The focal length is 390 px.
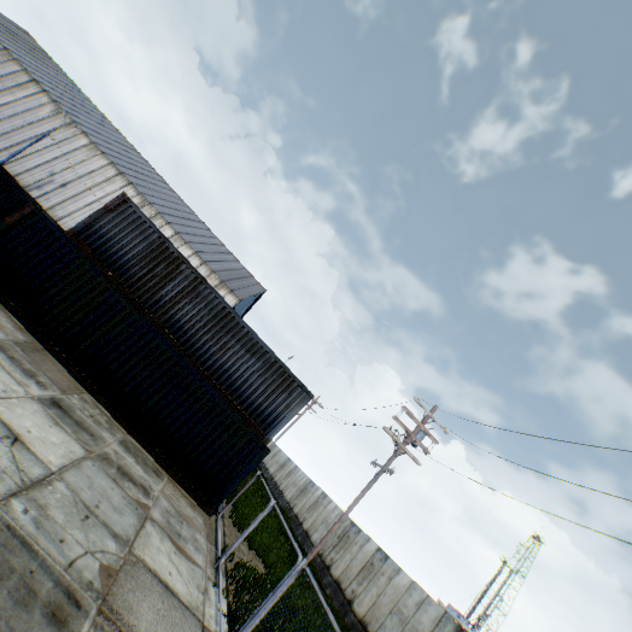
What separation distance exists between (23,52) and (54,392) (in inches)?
2151

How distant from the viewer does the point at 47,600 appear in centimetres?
447

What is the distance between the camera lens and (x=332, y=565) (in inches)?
848

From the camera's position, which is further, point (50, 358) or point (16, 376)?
point (50, 358)

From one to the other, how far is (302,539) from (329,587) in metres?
6.75

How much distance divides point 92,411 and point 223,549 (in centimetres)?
574

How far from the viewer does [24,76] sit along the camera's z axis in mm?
40840

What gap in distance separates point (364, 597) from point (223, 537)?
890 centimetres

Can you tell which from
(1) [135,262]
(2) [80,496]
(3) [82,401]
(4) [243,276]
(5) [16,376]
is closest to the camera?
(2) [80,496]

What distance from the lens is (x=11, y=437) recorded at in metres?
6.66

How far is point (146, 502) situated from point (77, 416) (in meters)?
3.04

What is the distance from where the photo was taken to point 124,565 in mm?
6436

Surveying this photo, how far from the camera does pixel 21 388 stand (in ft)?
28.2

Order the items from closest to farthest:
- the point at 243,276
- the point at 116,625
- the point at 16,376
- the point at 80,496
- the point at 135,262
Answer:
the point at 116,625, the point at 80,496, the point at 16,376, the point at 135,262, the point at 243,276

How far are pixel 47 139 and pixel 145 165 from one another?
42.9ft

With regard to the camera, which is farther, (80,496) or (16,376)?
(16,376)

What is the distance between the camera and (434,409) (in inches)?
702

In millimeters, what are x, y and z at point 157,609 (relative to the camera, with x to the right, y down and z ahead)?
(-2678, 4928, 6192)

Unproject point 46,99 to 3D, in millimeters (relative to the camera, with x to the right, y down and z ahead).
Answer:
(-28778, -22893, 41005)

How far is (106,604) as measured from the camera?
5.27 m

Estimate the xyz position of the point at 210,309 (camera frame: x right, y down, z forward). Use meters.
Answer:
(-4.69, -0.26, 16.80)

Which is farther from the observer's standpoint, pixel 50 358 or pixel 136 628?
pixel 50 358

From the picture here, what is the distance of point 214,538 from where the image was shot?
1158 centimetres
